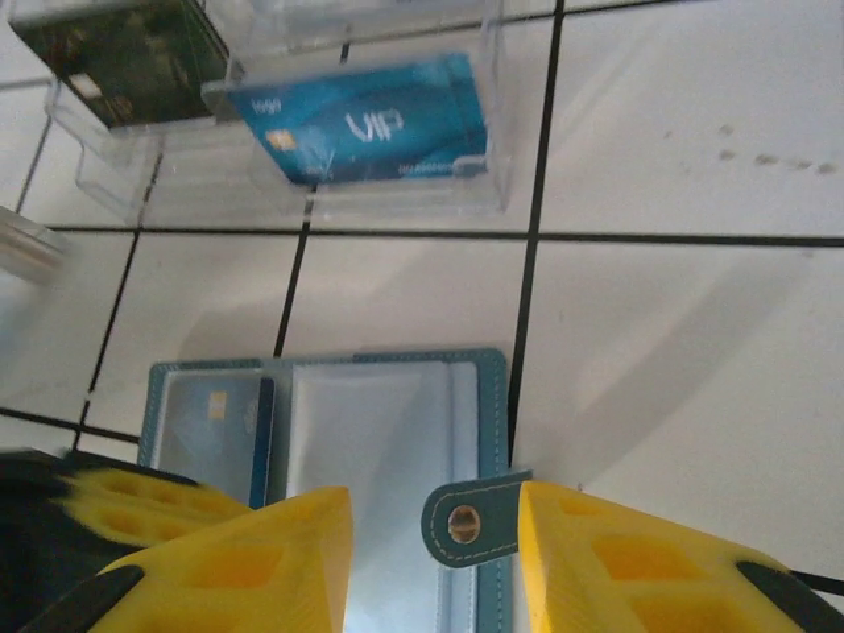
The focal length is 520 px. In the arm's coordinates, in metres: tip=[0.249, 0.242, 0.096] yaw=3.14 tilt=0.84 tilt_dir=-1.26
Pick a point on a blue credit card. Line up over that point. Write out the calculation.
Blue credit card: at (409, 119)
Spot straight below the gripper: (500, 506)
Error right in the image ≈ -0.021 m
Error up in the image ≈ 0.129 m
Image right, in the arm's axes = (cos(yaw), sin(yaw)) = (cos(3.14), sin(3.14)) = (-1.000, 0.002)
Image up, in the arm's axes = (-sin(yaw), cos(yaw)) = (-0.002, -1.000)
Move = error right × image right + error up × image up = -0.021 × (-1.000, 0.002) + 0.129 × (-0.002, -1.000) = (0.021, -0.129) m
Goal = tip + move = (0.249, 0.242) + (0.021, -0.129) = (0.270, 0.113) m
Length of the move = √(0.021² + (-0.129)²) = 0.131 m
Lined up before the move (within 0.02 m)? 0.131 ≥ 0.02, so no
